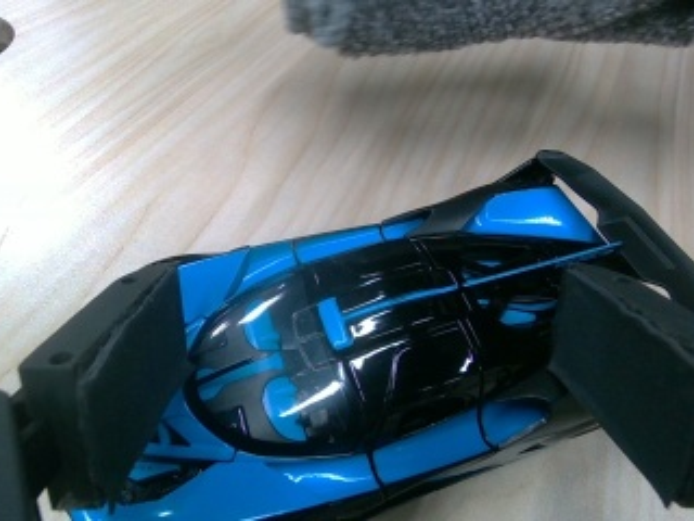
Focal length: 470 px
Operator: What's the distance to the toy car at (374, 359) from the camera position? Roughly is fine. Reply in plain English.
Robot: That's 0.10m.
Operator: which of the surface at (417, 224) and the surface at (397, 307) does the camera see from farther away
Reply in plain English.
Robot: I think the surface at (417, 224).
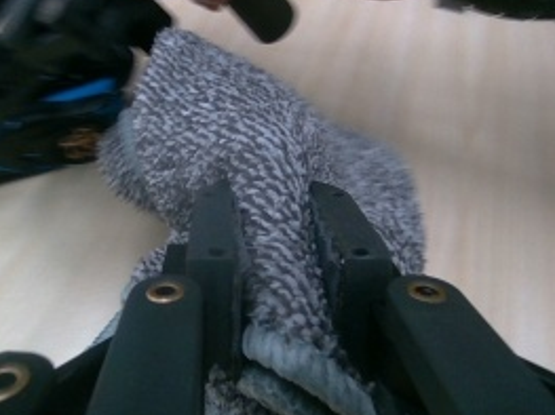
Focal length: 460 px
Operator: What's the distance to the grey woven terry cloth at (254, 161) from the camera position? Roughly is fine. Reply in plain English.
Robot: That's 0.10m.
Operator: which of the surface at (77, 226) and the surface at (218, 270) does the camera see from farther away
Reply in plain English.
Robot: I think the surface at (77, 226).
